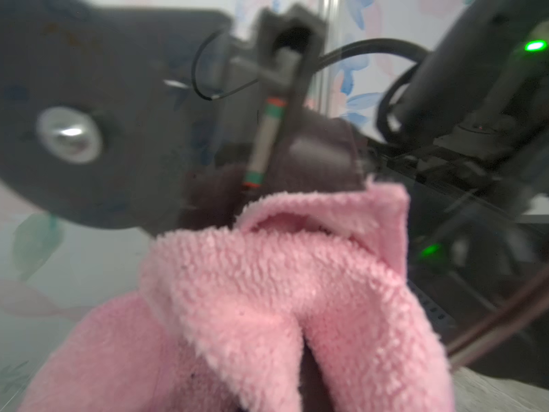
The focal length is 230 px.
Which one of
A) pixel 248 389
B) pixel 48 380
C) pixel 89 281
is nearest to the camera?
pixel 248 389

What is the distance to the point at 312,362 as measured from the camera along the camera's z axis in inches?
2.47

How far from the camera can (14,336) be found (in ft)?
1.102

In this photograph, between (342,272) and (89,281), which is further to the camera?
(89,281)

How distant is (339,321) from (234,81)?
7.1cm

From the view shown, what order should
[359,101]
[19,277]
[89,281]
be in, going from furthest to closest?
[359,101]
[89,281]
[19,277]

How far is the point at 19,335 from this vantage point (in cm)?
33.9

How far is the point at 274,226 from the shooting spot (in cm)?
6.0

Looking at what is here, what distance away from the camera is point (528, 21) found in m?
0.071

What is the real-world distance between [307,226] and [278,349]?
0.029 meters

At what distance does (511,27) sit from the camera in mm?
74

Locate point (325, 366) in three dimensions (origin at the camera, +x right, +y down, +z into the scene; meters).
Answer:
(0.014, 0.040, 0.060)

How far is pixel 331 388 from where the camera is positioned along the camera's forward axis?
0.059 meters

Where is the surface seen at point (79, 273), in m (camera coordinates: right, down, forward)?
(-0.301, 0.098, 0.369)

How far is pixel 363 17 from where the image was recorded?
50.7 cm

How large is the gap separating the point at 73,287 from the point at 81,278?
0.015m

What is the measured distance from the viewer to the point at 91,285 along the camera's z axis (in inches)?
15.10

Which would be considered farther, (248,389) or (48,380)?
(48,380)

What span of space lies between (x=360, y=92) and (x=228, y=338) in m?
0.619

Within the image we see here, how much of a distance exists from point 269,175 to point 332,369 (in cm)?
5.3

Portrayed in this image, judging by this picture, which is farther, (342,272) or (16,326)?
(16,326)

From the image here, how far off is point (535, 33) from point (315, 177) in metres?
0.083

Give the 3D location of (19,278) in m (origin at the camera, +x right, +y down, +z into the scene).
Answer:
(-0.342, 0.091, 0.323)
